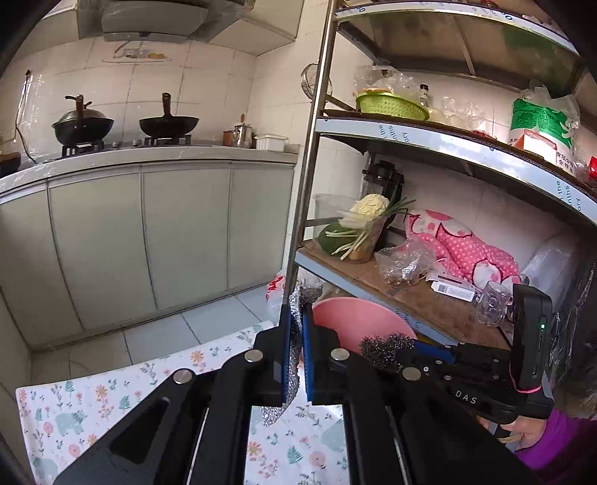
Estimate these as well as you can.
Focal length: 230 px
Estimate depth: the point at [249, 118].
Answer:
135.9 cm
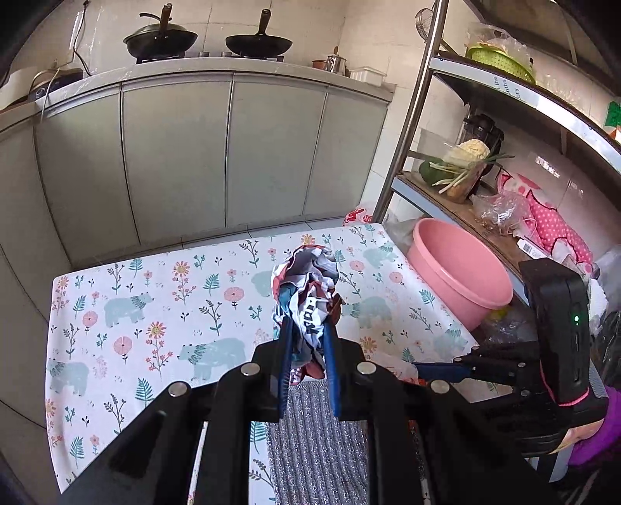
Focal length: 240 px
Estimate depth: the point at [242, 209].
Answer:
100.6 cm
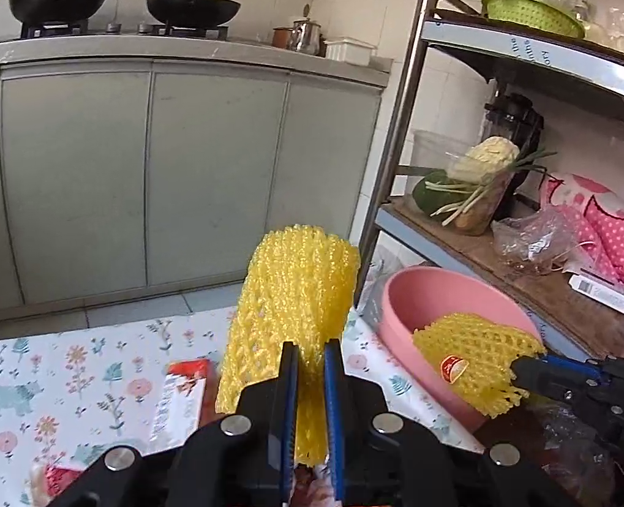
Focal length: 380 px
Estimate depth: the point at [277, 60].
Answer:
94.5 cm
